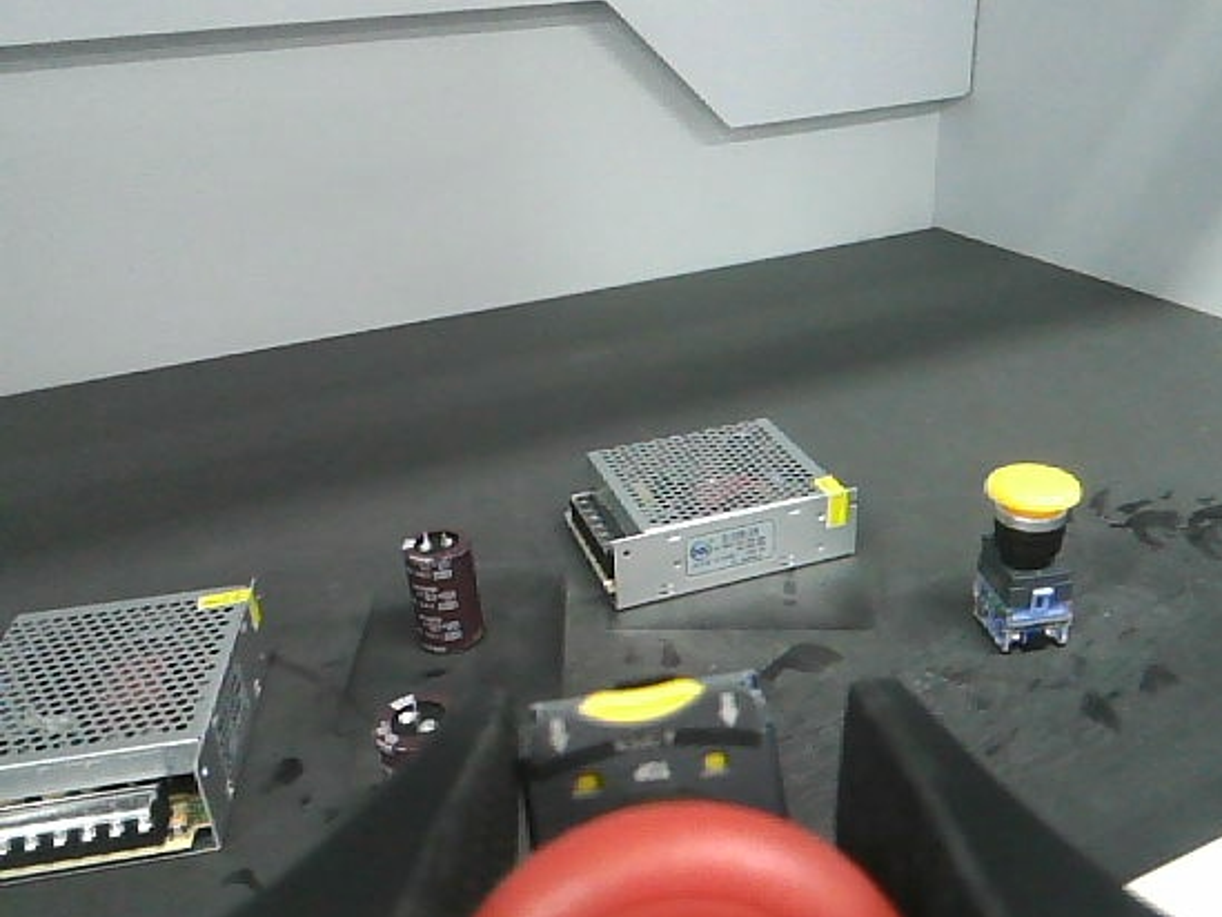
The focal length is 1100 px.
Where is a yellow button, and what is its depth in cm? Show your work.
Pixel: (1031, 488)
Edges: (984, 490), (1080, 490)
Apparent size = 1080 - 984 = 96 px
True size ≈ 3.9 cm
Depth = focal length * true size / apparent size = 1100 * 3.9 / 96 = 44.7 cm
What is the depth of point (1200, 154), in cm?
84.1
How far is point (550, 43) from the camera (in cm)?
89.7
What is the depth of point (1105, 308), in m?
0.887
